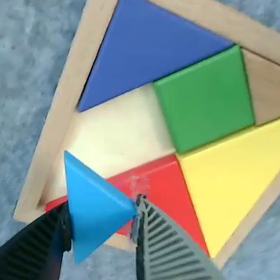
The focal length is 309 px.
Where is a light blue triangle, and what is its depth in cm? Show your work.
Pixel: (93, 205)
Edge pixels: (68, 207), (131, 200)
Span in the image = √((131 - 68)² + (207 - 200)²) = 63 px
Actual span ≈ 2.4 cm
Depth = focal length · actual span / span in the image = 309 · 2.4 / 63 = 11.8 cm
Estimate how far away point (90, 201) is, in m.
0.11
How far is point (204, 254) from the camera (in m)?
0.09
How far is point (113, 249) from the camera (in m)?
0.18
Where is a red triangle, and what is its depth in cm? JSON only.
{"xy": [166, 195], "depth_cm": 15.1}
